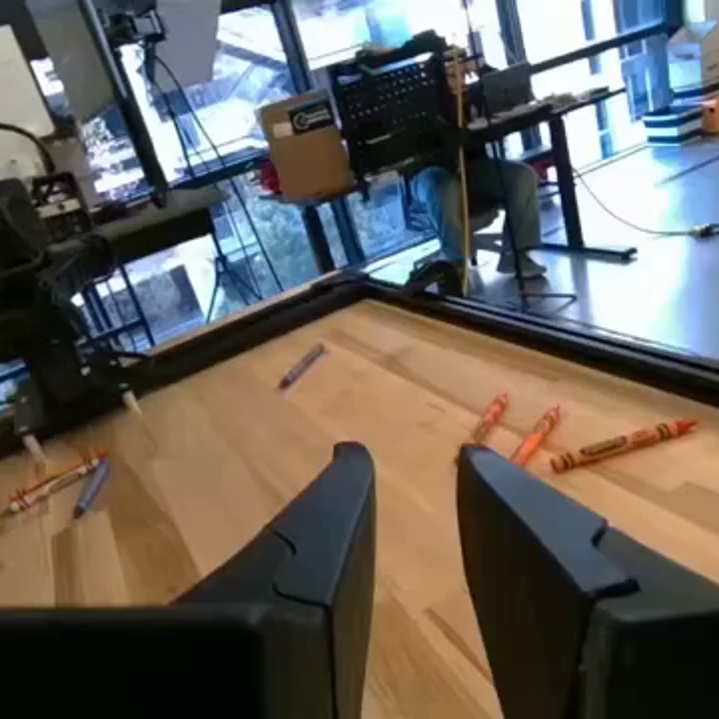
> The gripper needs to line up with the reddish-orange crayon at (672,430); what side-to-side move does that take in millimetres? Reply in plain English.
178 mm right, roughly.
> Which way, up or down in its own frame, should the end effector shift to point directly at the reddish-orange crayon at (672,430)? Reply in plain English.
The gripper should go down.
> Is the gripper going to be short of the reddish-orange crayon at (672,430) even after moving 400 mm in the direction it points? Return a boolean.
False
